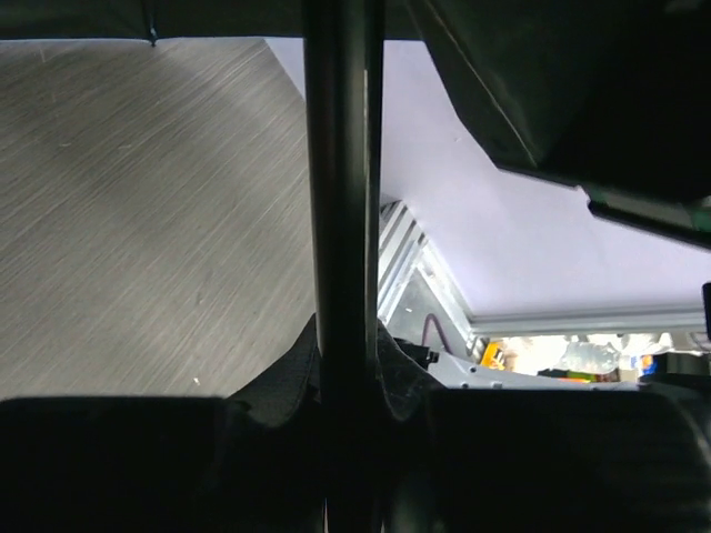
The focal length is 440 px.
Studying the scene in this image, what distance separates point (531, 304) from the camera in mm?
743

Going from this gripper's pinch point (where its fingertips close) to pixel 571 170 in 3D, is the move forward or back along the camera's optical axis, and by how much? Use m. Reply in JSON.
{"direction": "back", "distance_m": 0.048}

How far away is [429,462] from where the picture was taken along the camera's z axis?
0.106ft

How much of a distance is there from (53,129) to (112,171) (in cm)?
5.1

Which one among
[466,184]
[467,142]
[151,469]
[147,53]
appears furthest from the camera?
[466,184]

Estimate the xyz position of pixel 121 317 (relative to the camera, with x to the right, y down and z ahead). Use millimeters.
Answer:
(-200, 41, 368)

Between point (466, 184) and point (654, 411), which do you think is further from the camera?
point (466, 184)

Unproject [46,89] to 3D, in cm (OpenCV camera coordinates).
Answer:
(-25.0, -14.5, 34.7)

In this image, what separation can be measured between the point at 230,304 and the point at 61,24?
27.8 cm

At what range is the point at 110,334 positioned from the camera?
36.1cm

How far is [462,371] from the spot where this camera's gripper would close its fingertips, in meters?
0.29

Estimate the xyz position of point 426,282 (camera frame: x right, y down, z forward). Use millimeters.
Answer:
(114, 23, 719)

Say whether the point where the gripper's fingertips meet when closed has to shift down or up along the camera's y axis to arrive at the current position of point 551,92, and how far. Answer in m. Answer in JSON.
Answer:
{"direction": "up", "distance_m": 0.057}

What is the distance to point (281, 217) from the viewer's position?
51.4 cm

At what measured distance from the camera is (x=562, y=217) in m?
0.59

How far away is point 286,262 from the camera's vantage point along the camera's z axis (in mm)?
511

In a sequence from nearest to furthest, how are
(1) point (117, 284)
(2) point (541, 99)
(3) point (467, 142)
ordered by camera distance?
(2) point (541, 99) → (1) point (117, 284) → (3) point (467, 142)

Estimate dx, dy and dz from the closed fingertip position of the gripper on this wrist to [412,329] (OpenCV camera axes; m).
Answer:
(0.090, 0.075, 0.526)

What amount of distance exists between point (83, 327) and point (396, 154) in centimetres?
44.3

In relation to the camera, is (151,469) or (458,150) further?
(458,150)

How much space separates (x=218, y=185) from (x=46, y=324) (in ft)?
0.67

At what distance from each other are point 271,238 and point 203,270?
9.4 cm

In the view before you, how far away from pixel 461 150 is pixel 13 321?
1.674ft

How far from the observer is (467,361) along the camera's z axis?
420 mm

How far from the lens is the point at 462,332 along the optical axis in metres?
0.79

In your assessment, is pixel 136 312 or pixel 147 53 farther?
pixel 147 53

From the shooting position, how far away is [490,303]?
2.576 feet
